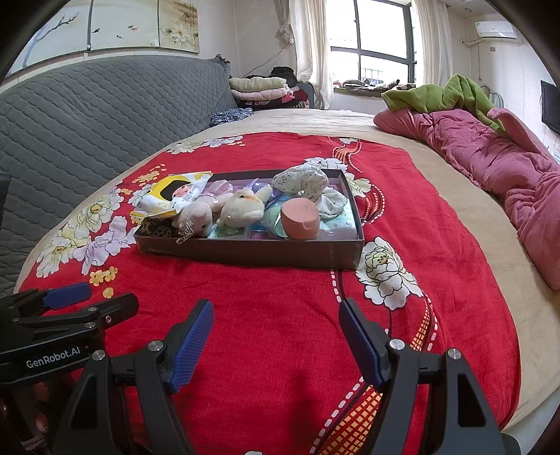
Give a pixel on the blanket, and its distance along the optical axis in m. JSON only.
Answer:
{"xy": [280, 332], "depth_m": 0.183}

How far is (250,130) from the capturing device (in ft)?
2.88

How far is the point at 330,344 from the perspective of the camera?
0.547 ft

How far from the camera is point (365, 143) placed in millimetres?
598

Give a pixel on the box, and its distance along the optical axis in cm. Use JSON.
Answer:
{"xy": [244, 253], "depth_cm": 23.7}

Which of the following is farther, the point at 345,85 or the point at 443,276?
the point at 345,85

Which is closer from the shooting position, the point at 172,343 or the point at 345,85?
the point at 172,343

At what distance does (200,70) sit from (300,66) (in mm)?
1504

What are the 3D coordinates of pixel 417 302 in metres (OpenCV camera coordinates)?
(0.128, 0.053, 0.162)

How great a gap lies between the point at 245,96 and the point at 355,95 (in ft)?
5.13

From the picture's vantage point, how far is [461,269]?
208mm

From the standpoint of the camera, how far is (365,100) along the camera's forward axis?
85.36 inches

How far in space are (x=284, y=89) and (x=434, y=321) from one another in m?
1.99

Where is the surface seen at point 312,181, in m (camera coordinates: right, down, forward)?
(0.039, -0.074, 0.239)

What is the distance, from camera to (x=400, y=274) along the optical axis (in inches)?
7.55

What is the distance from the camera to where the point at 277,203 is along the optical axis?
0.26 metres

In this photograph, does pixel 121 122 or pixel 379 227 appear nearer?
pixel 379 227

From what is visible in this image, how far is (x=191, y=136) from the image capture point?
1002 mm

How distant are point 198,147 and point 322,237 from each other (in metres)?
0.63
